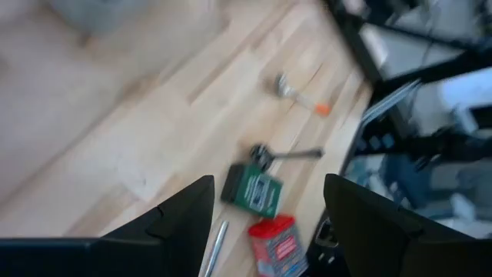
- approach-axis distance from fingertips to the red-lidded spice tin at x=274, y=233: 7.0in
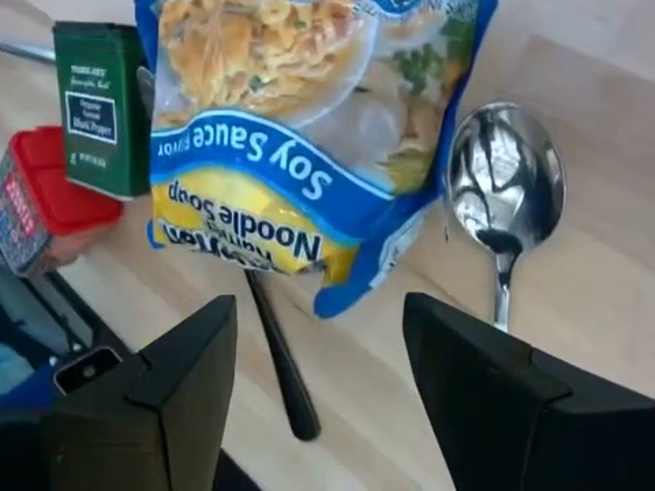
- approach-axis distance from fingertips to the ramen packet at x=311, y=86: 1.5in
